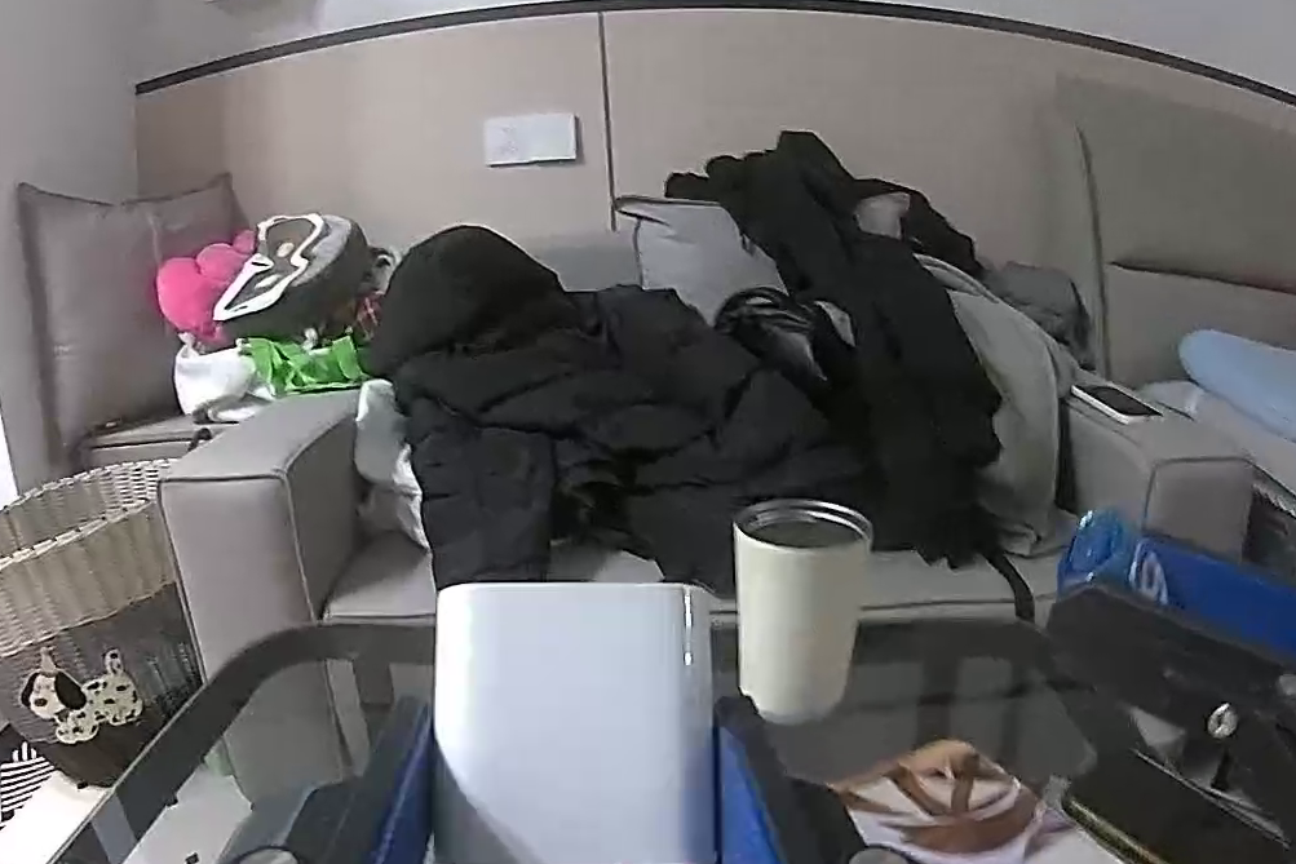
With +z pointing forward from the camera, does the cream tumbler have the lesser z coordinate compared with the white plug adapter?
(A) yes (B) no
-> B
Viewing this image upside down (turned, not mirrored), which side of the white plug adapter is the cream tumbler on, right or left?
(A) left (B) right
-> A
If a laser pointer held at the cream tumbler put its dot on the white plug adapter, in which direction across the image was it shining, left or right?
(A) left (B) right
-> A
